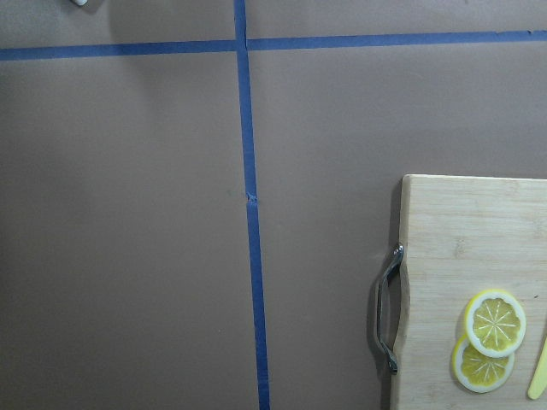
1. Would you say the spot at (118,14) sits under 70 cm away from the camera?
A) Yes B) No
A
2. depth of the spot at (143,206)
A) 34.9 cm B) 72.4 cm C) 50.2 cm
A
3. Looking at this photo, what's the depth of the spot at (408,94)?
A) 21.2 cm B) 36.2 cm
B
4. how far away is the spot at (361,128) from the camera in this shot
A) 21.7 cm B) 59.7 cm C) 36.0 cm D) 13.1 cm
C
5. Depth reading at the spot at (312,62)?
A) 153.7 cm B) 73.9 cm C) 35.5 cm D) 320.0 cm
C
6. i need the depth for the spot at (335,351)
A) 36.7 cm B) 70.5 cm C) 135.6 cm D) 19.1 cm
A
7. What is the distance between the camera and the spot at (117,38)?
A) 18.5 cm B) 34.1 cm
B
